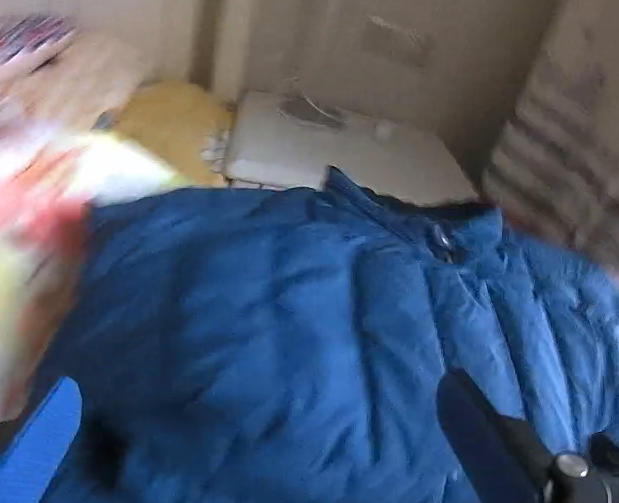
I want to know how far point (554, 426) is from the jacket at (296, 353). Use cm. approx 16.1 centimeters
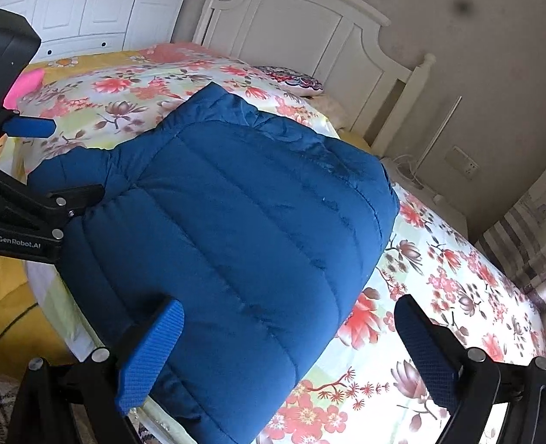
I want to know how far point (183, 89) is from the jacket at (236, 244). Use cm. approx 39.5 centimeters
